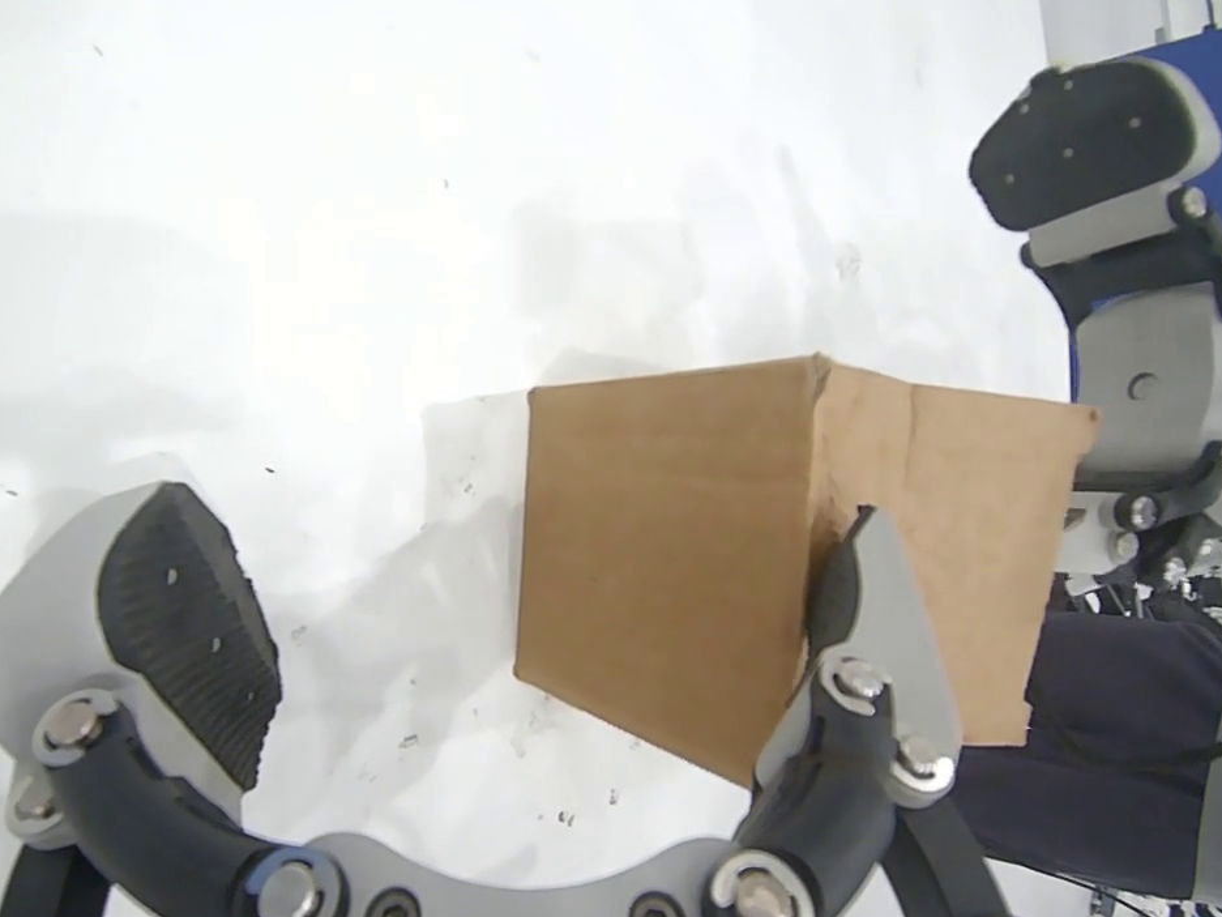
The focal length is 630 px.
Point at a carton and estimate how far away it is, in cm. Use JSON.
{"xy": [661, 562], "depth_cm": 13.3}
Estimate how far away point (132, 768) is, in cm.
6.7
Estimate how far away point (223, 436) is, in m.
0.123
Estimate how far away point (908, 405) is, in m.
0.119
